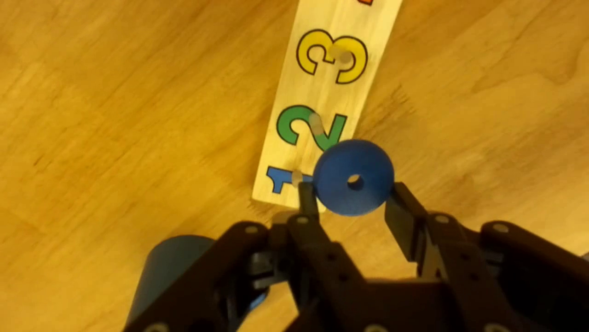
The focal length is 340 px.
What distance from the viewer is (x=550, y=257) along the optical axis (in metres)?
0.104

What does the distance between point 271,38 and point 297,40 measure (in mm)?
15

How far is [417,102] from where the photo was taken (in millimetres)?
220

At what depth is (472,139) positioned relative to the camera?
23.3 cm

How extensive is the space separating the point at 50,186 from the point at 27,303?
12.2cm

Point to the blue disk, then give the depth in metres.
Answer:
[338, 179], 0.164 metres

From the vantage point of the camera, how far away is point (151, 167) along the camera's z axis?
9.12 inches

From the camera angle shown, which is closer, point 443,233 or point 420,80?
point 443,233

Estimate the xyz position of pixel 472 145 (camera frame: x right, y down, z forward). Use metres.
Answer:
(0.123, -0.016, 0.235)

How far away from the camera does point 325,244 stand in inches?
4.09

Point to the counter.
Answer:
(137, 115)

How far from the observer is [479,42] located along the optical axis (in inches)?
8.07

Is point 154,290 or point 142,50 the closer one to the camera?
point 142,50

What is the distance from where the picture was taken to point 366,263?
0.913 feet

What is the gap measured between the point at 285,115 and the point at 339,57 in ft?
0.159

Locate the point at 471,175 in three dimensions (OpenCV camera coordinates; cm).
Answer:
(12.8, 0.6, 24.6)

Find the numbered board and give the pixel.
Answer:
(329, 94)

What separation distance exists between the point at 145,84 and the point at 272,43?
82mm

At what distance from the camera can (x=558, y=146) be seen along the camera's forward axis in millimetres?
239

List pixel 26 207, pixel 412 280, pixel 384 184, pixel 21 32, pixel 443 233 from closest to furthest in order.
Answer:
pixel 412 280, pixel 443 233, pixel 384 184, pixel 21 32, pixel 26 207
